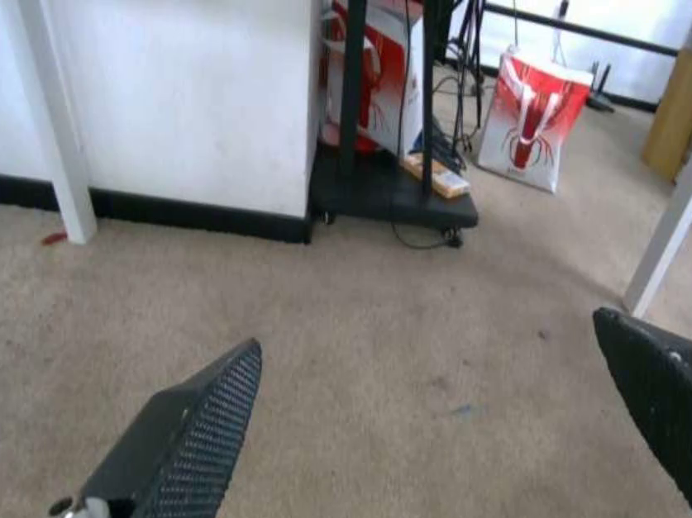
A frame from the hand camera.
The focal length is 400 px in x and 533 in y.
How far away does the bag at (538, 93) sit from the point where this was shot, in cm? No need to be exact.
approx. 130 centimetres

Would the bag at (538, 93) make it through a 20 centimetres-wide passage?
nope

